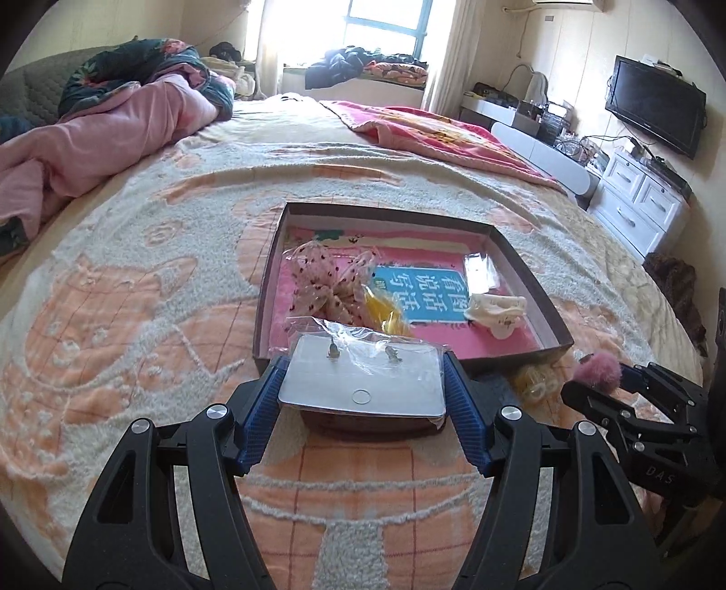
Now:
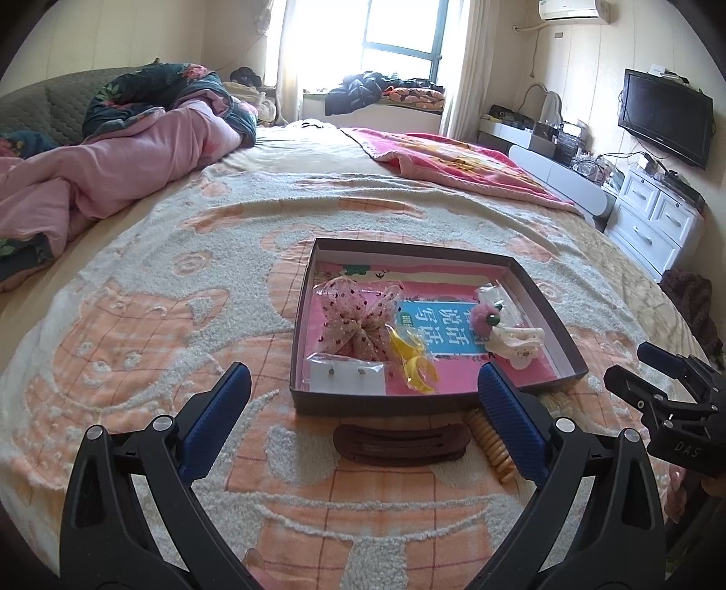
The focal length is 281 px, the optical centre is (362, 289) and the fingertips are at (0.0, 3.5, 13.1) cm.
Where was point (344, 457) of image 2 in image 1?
[313, 431]
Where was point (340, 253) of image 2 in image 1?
[312, 218]
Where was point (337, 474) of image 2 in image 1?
[306, 450]
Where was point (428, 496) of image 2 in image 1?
[406, 475]
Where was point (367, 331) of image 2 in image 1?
[340, 297]
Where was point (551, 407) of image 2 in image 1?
[536, 380]
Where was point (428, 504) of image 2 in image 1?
[406, 484]
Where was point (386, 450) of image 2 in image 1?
[359, 424]
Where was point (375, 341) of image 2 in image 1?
[349, 307]
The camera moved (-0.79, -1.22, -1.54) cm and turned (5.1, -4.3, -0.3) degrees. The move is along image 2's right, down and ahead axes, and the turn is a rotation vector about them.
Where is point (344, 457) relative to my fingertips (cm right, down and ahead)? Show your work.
In image 1: (313, 431)
Lens distortion: too large to triangulate
Depth by eye ≈ 17.3 cm
Right of the camera ≈ -1.2 cm
Down from the camera ≈ 11.9 cm
Offset = (right, down, depth) - fingertips = (-1.2, 11.9, 17.3) - (0.0, 3.5, 13.1) = (-1.2, 8.4, 4.2) cm
Would closing now pinch that exact spot? no
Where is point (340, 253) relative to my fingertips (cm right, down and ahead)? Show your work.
In image 1: (312, 218)
Lens distortion: small
With the camera's turn undone = (312, 218) rotated by (-5.1, 4.3, 0.3) degrees = (335, 244)
Disparity in y = 244 - 253 = -9 px, too small to triangulate
Depth by eye ≈ 37.4 cm
Right of the camera = (x - centre x) * depth / focal length = (340 - 362) * 37.4 / 281 = -2.9 cm
Down from the camera = (y - centre y) * depth / focal length = (253 - 289) * 37.4 / 281 = -4.8 cm
Offset = (right, down, depth) - fingertips = (-2.9, -4.8, 37.4) - (0.0, 3.5, 13.1) = (-2.9, -8.3, 24.3) cm
Would closing now pinch that exact spot? no
